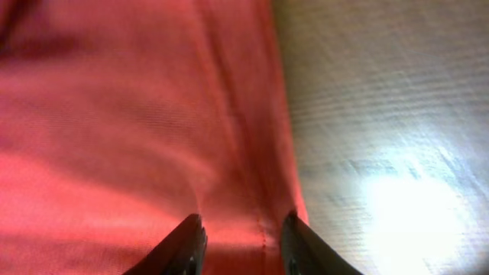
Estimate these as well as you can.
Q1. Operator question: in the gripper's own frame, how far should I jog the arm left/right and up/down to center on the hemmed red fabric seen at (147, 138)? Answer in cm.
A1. 3.6 centimetres left; 3.2 centimetres up

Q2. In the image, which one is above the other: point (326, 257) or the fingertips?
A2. the fingertips

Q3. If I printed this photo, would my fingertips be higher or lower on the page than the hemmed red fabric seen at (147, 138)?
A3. lower

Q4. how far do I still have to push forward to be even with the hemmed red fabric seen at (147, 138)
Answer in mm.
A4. 12 millimetres

